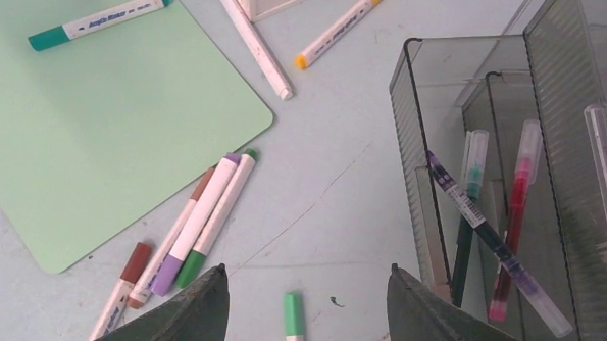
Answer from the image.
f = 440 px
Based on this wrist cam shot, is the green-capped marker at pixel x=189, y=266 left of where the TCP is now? yes
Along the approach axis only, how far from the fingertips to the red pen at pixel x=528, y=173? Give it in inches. 5.3 in
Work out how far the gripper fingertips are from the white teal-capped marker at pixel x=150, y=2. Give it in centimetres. 34.7 cm
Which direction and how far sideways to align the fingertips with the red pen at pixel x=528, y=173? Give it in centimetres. 14.9 cm to the right
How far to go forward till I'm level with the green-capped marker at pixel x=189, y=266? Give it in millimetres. 104 mm
